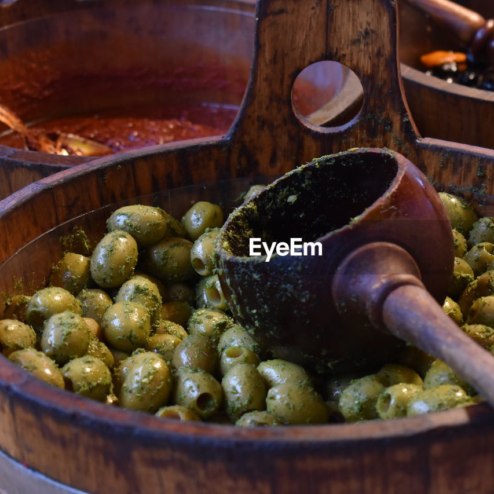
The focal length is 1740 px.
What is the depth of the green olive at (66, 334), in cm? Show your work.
Edge pixels: (65, 310), (65, 363)
Real size: about 2.0 cm
Size in pixels = 363 - 310 = 53 px
Depth = focal length * real size / size in pixels = 1740 * 2.0 / 53 = 65.7 cm
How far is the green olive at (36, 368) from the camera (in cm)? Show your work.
Edge pixels: (10, 354), (65, 386)
Real size: about 2.3 cm
Size in pixels = sqrt((65 - 10)^2 + (386 - 354)^2) = 64 px
Depth = focal length * real size / size in pixels = 1740 * 2.3 / 64 = 62.5 cm
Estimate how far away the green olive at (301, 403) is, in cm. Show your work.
Edge pixels: (266, 404), (325, 404)
Real size: about 2.2 cm
Size in pixels = 325 - 266 = 59 px
Depth = focal length * real size / size in pixels = 1740 * 2.2 / 59 = 64.9 cm
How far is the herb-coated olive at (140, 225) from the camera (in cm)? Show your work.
Edge pixels: (106, 225), (167, 225)
Real size: about 2.5 cm
Size in pixels = 167 - 106 = 61 px
Depth = focal length * real size / size in pixels = 1740 * 2.5 / 61 = 71.3 cm
